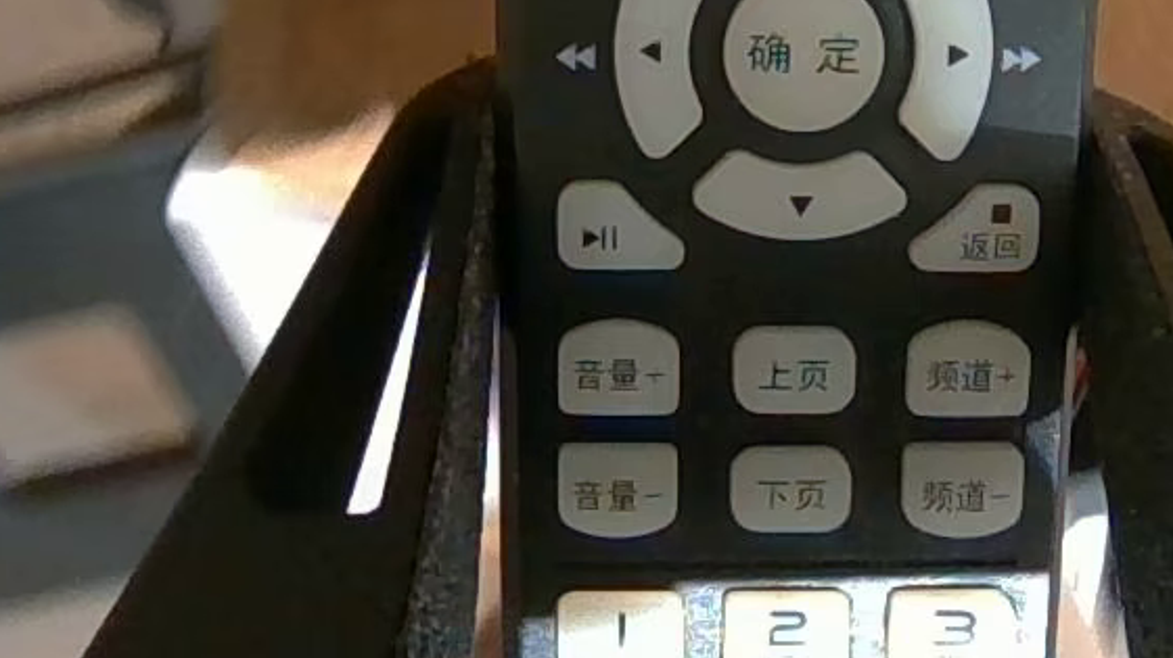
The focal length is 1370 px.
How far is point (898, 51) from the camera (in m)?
0.101
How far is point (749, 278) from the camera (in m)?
0.102
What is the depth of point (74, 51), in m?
0.909
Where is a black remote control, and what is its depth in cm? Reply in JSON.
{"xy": [801, 59], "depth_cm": 10.1}
